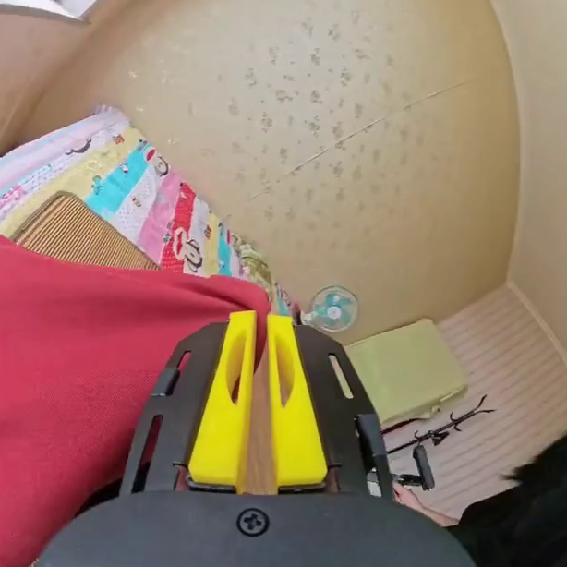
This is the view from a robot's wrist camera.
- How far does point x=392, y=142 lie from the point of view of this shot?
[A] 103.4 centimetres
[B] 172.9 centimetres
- [B] 172.9 centimetres
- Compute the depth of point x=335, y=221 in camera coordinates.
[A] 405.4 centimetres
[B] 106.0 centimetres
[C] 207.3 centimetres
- [C] 207.3 centimetres
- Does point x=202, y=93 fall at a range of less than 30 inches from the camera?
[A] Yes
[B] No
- [B] No
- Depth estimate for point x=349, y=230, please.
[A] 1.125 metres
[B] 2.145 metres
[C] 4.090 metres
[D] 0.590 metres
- [B] 2.145 metres
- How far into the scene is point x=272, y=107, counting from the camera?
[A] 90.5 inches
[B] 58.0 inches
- [B] 58.0 inches
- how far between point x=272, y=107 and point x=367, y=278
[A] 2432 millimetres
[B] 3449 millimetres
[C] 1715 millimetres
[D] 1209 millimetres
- [C] 1715 millimetres
